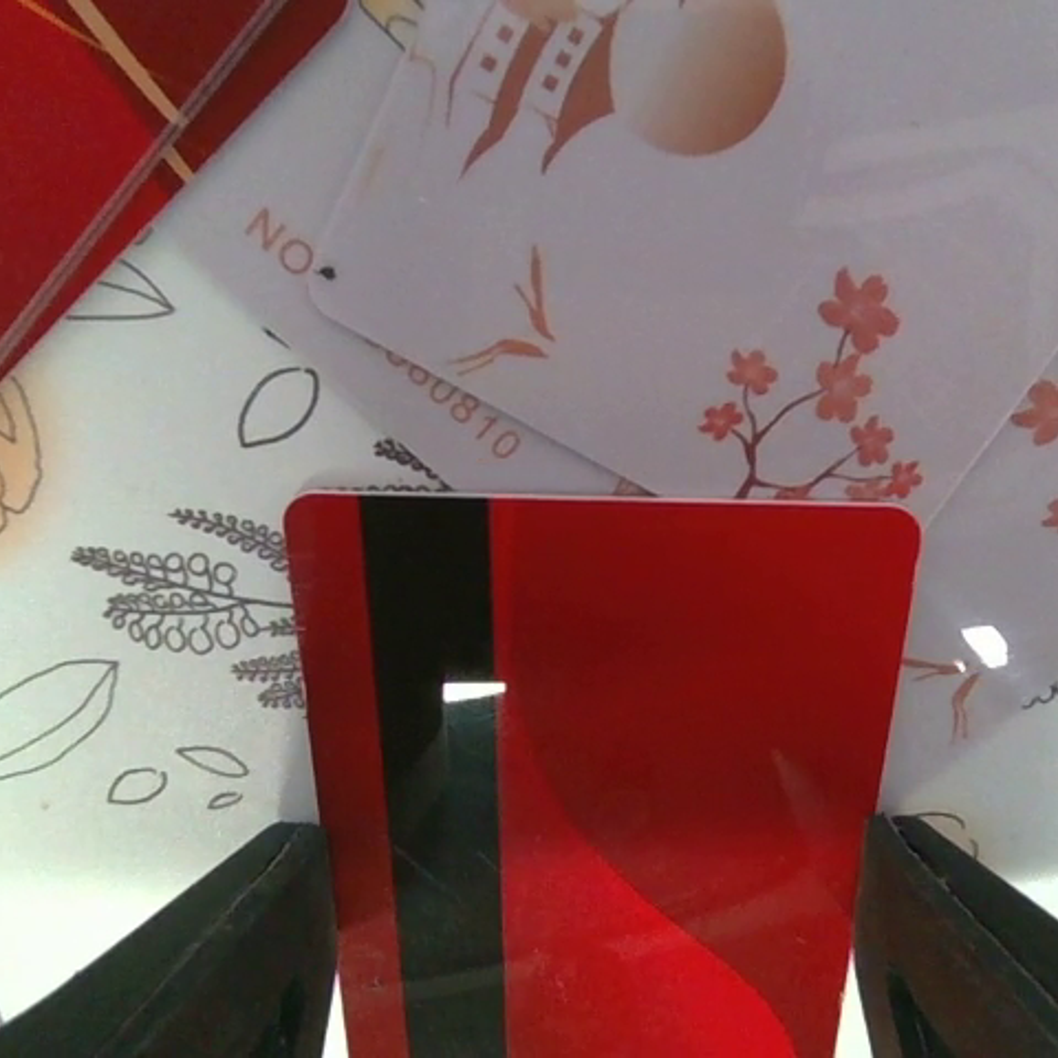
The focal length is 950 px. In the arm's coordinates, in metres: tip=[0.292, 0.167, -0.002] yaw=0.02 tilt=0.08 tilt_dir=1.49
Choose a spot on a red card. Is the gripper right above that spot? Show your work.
Red card: at (598, 825)
Going straight down, the gripper lands at: (605, 874)
Gap right in the picture ≈ -0.001 m
Gap up in the picture ≈ 0.007 m
Picture right, in the arm's axes = (cos(yaw), sin(yaw)) = (cos(0.02), sin(0.02)) = (1.000, 0.020)
Picture up, in the arm's axes = (-sin(yaw), cos(yaw)) = (-0.020, 1.000)
Move = gap right · picture right + gap up · picture up = -0.001 · (1.000, 0.020) + 0.007 · (-0.020, 1.000) = (-0.001, 0.007) m
Target = tip + move = (0.292, 0.167) + (-0.001, 0.007) = (0.291, 0.174) m
Distance to move = √((-0.001)² + 0.007²) = 0.007 m
Lined up (within 0.02 m)? 0.007 < 0.02, so yes
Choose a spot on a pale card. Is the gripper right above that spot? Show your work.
Pale card: at (812, 199)
Going straight down, the gripper lands at: (605, 874)
Gap right in the picture ≈ 0.016 m
Gap up in the picture ≈ 0.064 m
Picture right, in the arm's axes = (cos(yaw), sin(yaw)) = (cos(0.02), sin(0.02)) = (1.000, 0.020)
Picture up, in the arm's axes = (-sin(yaw), cos(yaw)) = (-0.020, 1.000)
Move = gap right · picture right + gap up · picture up = 0.016 · (1.000, 0.020) + 0.064 · (-0.020, 1.000) = (0.015, 0.064) m
Target = tip + move = (0.292, 0.167) + (0.015, 0.064) = (0.307, 0.231) m
Distance to move = √(0.015² + 0.064²) = 0.066 m
Lined up (within 0.02 m)? 0.066 ≥ 0.02, so no
